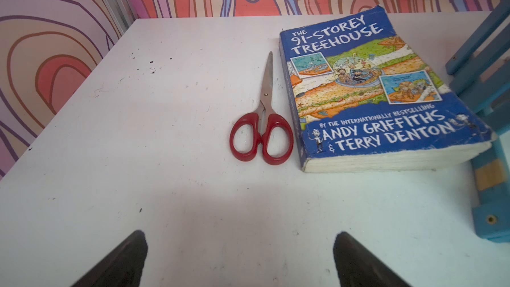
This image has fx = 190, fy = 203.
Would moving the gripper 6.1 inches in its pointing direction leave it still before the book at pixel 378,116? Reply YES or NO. NO
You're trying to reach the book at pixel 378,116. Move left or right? Going by the photo, right.
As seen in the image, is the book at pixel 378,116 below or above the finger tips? The book at pixel 378,116 appears above the finger tips in the image.
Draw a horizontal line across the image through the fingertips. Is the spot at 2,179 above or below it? The spot at 2,179 appears above the fingertips in the image.
